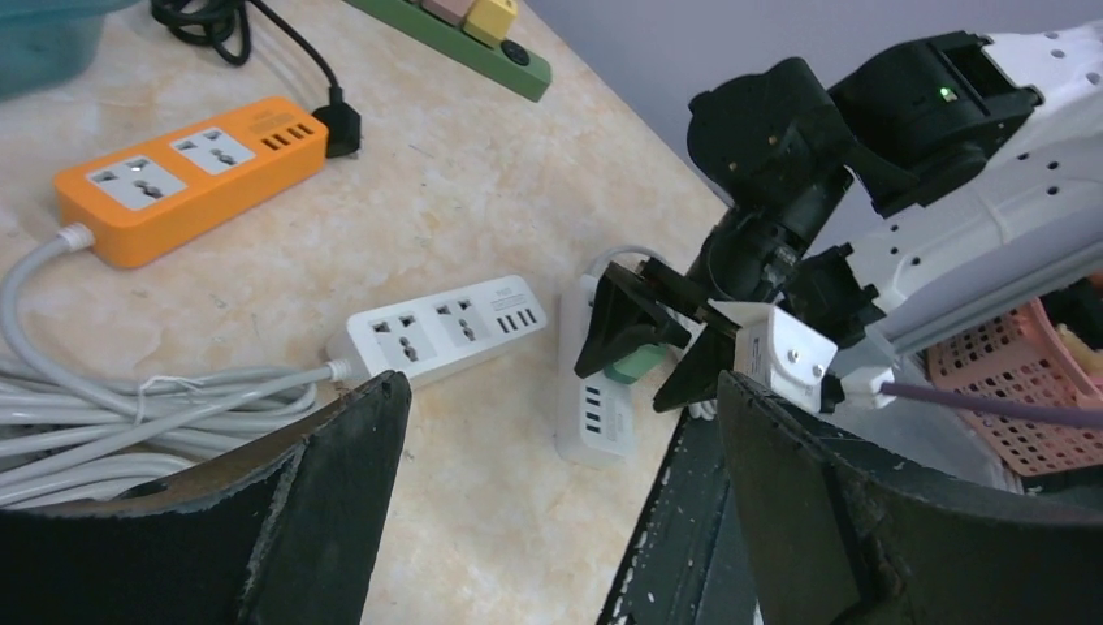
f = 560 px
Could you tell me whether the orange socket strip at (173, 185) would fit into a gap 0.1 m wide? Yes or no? yes
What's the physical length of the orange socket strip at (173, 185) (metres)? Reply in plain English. Around 0.151 m, longest side.
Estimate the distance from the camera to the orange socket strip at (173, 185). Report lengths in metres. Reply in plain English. Approximately 0.311 m.
